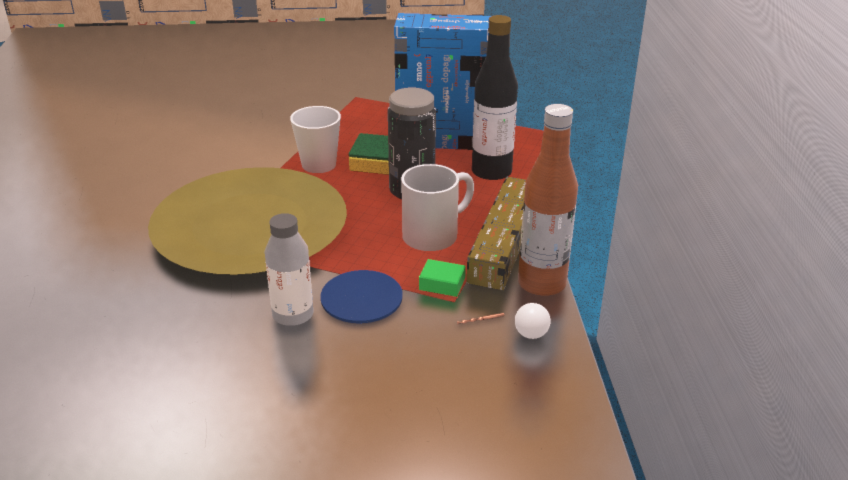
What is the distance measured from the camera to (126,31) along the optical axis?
1.762 m

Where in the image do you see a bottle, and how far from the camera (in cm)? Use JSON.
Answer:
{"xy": [549, 209], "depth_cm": 99.6}

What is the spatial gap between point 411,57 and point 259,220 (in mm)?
327

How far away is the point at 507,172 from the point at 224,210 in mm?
406

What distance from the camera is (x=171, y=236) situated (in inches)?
45.05

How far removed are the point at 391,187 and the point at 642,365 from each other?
3.230 feet

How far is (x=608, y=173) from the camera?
311.7 cm

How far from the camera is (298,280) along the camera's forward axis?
0.986m

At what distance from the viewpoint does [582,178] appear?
3088mm

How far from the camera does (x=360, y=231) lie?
1176 mm

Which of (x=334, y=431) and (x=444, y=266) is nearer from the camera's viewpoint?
(x=334, y=431)

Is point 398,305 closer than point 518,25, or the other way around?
point 398,305

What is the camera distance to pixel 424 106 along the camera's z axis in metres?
1.158

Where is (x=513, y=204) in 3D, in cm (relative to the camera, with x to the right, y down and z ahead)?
(11.7, -4.6, 115.6)

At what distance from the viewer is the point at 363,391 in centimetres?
93.0

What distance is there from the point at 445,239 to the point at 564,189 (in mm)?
205

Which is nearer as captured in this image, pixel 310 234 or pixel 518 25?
pixel 310 234

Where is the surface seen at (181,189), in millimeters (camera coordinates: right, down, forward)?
(-338, -70, 1234)
